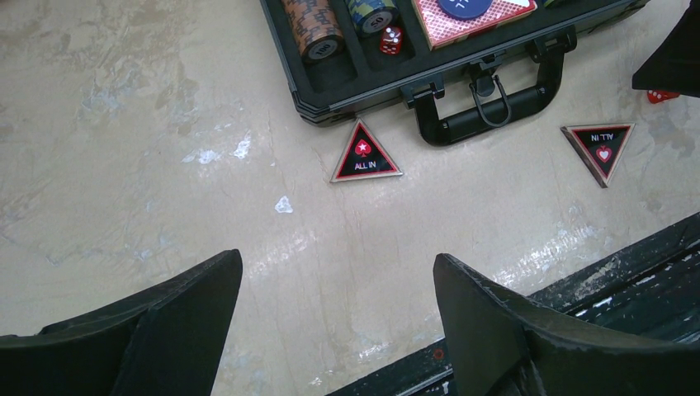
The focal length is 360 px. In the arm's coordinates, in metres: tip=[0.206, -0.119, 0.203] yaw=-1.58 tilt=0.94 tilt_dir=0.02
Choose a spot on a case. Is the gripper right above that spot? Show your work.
Case: pixel (363, 80)
Spot straight below the gripper: (353, 245)
Gap right in the image ≈ 0.009 m
Gap up in the image ≈ 0.139 m
Image right, in the arm's axes = (cos(yaw), sin(yaw)) = (cos(-1.58), sin(-1.58)) = (-0.009, -1.000)
Image up, in the arm's axes = (-sin(yaw), cos(yaw)) = (1.000, -0.009)
Move = gap right * image right + gap up * image up = 0.009 * (-0.009, -1.000) + 0.139 * (1.000, -0.009) = (0.139, -0.010) m
Target = tip + move = (0.206, -0.119) + (0.139, -0.010) = (0.345, -0.129) m
Distance to move = sqrt(0.139^2 + (-0.010)^2) = 0.139 m
Lined up (within 0.02 m)? 0.139 >= 0.02, so no
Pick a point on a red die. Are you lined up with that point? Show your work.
Red die: pixel (392, 36)
Spot straight below the gripper: (353, 245)
Gap right in the image ≈ 0.033 m
Gap up in the image ≈ 0.179 m
Image right, in the arm's axes = (cos(yaw), sin(yaw)) = (cos(-1.58), sin(-1.58)) = (-0.009, -1.000)
Image up, in the arm's axes = (-sin(yaw), cos(yaw)) = (1.000, -0.009)
Move = gap right * image right + gap up * image up = 0.033 * (-0.009, -1.000) + 0.179 * (1.000, -0.009) = (0.179, -0.035) m
Target = tip + move = (0.206, -0.119) + (0.179, -0.035) = (0.385, -0.154) m
Distance to move = sqrt(0.179^2 + (-0.035)^2) = 0.182 m
Lined up (within 0.02 m)? 0.182 >= 0.02, so no
